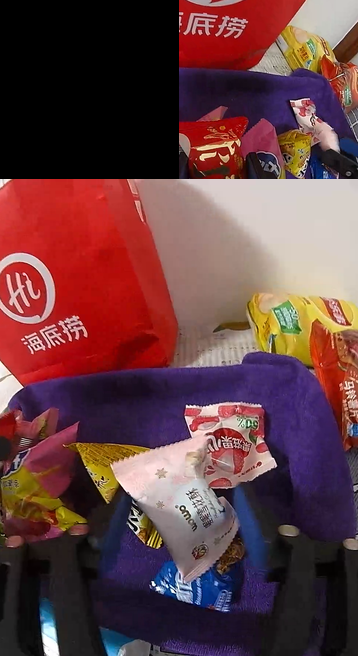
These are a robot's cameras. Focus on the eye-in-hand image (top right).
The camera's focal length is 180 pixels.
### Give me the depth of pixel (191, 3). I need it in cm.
About 12.4 centimeters.

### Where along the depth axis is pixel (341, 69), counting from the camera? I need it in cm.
Its depth is about 33.6 centimeters.

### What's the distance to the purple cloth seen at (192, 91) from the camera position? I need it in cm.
Its depth is about 18.1 centimeters.

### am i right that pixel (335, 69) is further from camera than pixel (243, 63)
Yes

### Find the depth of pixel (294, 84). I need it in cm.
About 27.6 centimeters from the camera.

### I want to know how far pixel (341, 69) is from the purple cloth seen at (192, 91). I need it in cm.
The distance is about 28.4 centimeters.

